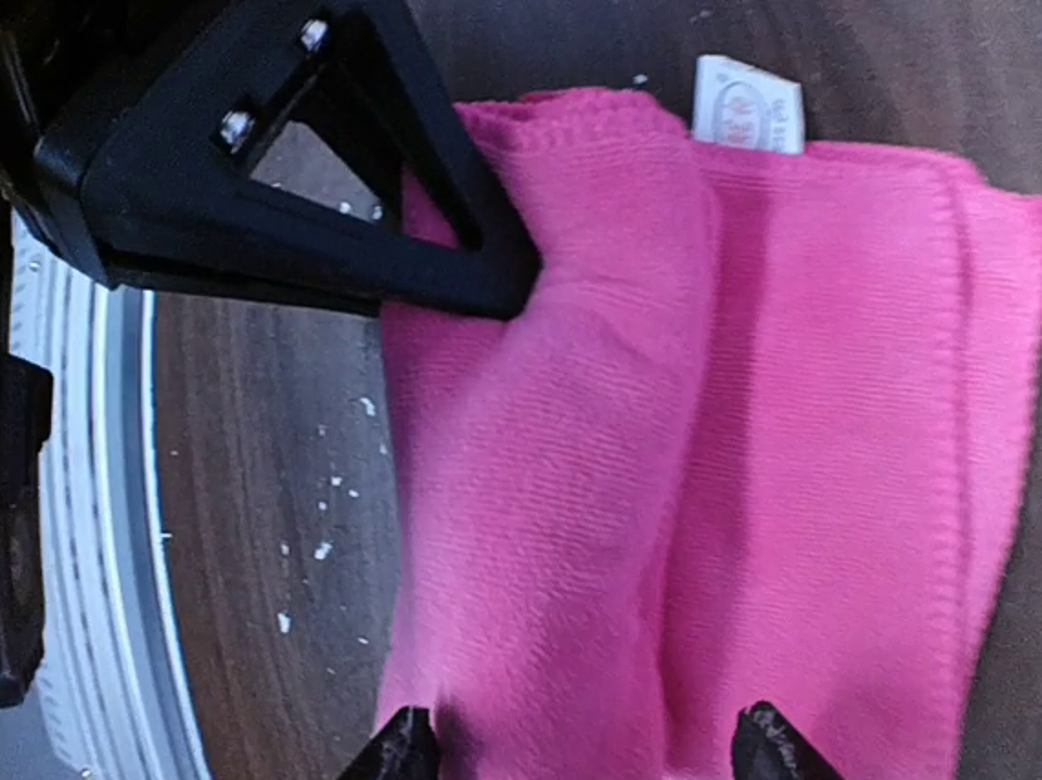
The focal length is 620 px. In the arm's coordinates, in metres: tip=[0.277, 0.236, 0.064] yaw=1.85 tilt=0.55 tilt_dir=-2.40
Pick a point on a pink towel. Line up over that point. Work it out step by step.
Pink towel: at (710, 486)
Going straight down, the gripper lands at: (589, 730)
Offset right in the image ≈ 0.018 m
Offset up in the image ≈ 0.040 m
Image right, in the arm's axes = (cos(yaw), sin(yaw)) = (cos(1.85), sin(1.85)) = (-0.276, 0.961)
Image up, in the arm's axes = (-sin(yaw), cos(yaw)) = (-0.961, -0.276)
Move = offset right × image right + offset up × image up = 0.018 × (-0.276, 0.961) + 0.040 × (-0.961, -0.276) = (-0.043, 0.006) m
New position = tip + move = (0.277, 0.236) + (-0.043, 0.006) = (0.234, 0.242) m
Distance to move = √((-0.043)² + 0.006²) = 0.043 m
Lined up already (within 0.02 m)? 0.043 ≥ 0.02, so no
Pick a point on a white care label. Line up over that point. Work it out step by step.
White care label: at (746, 106)
Going straight down, the gripper lands at: (589, 730)
Offset right in the image ≈ 0.032 m
Offset up in the image ≈ 0.129 m
Image right, in the arm's axes = (cos(yaw), sin(yaw)) = (cos(1.85), sin(1.85)) = (-0.276, 0.961)
Image up, in the arm's axes = (-sin(yaw), cos(yaw)) = (-0.961, -0.276)
Move = offset right × image right + offset up × image up = 0.032 × (-0.276, 0.961) + 0.129 × (-0.961, -0.276) = (-0.133, -0.005) m
New position = tip + move = (0.277, 0.236) + (-0.133, -0.005) = (0.144, 0.231) m
Distance to move = √((-0.133)² + (-0.005)²) = 0.133 m
Lined up already (within 0.02 m)? 0.133 ≥ 0.02, so no
